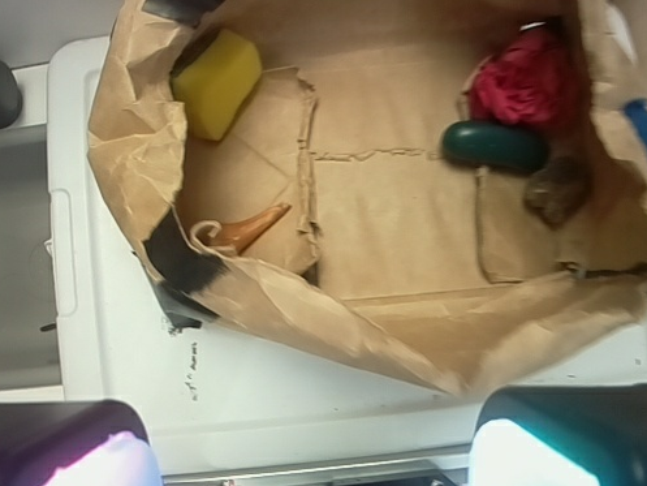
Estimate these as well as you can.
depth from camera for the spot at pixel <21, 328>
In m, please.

0.313 m.

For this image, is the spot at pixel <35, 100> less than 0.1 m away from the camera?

No.

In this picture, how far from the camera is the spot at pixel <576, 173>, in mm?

255 mm.

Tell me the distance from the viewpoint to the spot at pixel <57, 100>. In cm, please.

27.9 cm.

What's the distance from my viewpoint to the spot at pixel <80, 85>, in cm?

28.1 cm.

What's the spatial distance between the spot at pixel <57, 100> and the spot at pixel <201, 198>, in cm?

12.3 cm.

